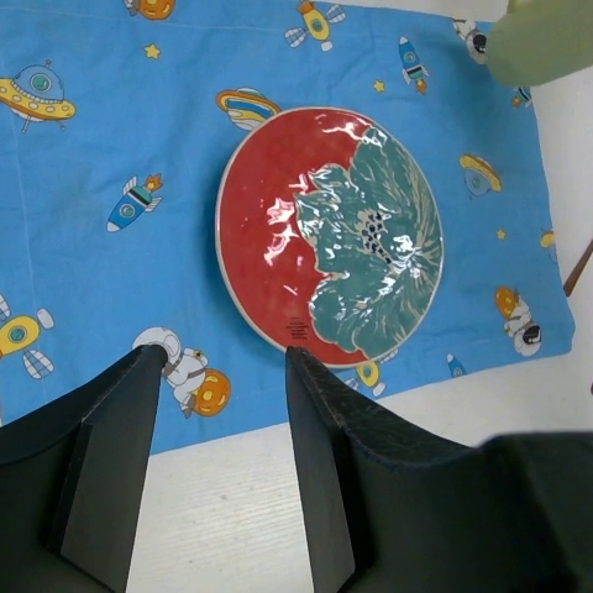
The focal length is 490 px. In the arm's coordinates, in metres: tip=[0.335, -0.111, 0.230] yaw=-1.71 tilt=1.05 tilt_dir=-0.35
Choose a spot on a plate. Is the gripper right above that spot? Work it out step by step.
Plate: pixel (330, 255)
Going straight down, the gripper lands at: (127, 360)
Gap right in the picture ≈ 0.164 m
Gap up in the picture ≈ 0.088 m
Picture right, in the arm's axes = (cos(yaw), sin(yaw)) = (cos(-1.71), sin(-1.71)) = (-0.139, -0.990)
Picture up, in the arm's axes = (-sin(yaw), cos(yaw)) = (0.990, -0.139)
Move = gap right · picture right + gap up · picture up = 0.164 · (-0.139, -0.990) + 0.088 · (0.990, -0.139) = (0.064, -0.175) m
Goal = tip + move = (0.335, -0.111) + (0.064, -0.175) = (0.399, -0.286) m
Distance to move = √(0.064² + (-0.175)²) = 0.186 m
Lined up (within 0.02 m)? 0.186 ≥ 0.02, so no
